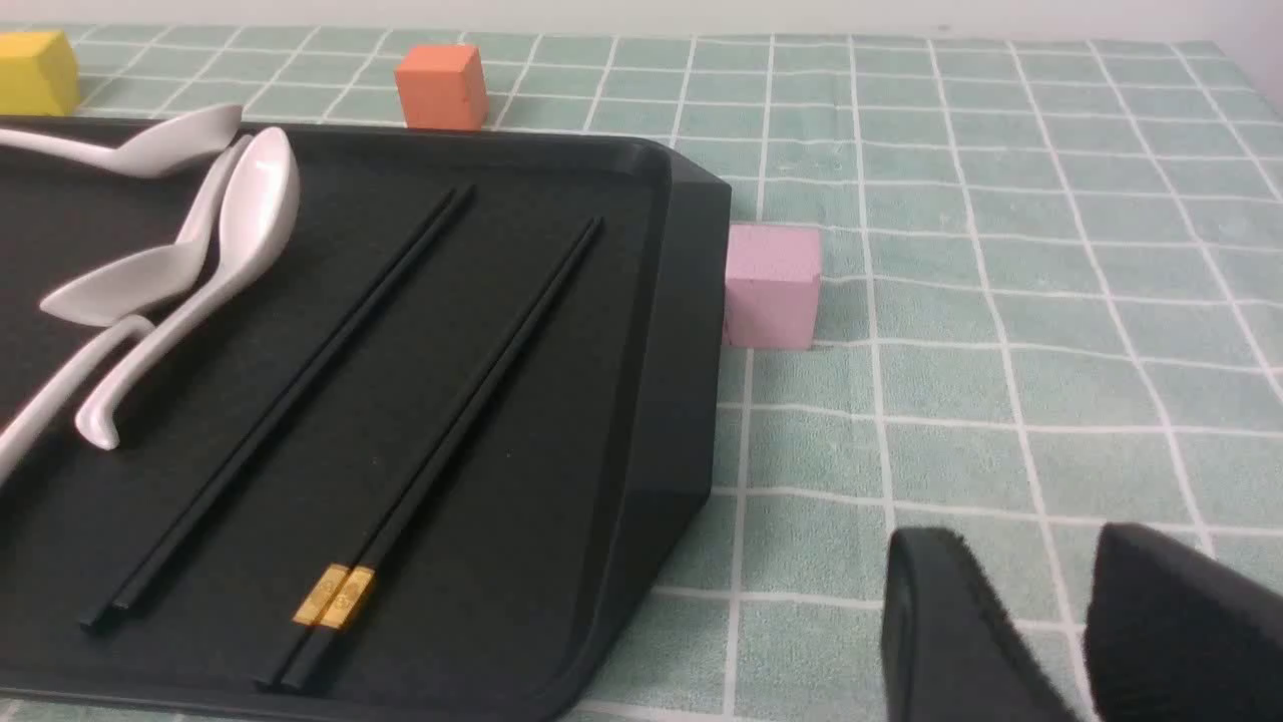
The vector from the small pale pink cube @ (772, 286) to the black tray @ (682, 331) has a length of 0.041 meters.
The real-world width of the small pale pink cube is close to 0.033 meters.
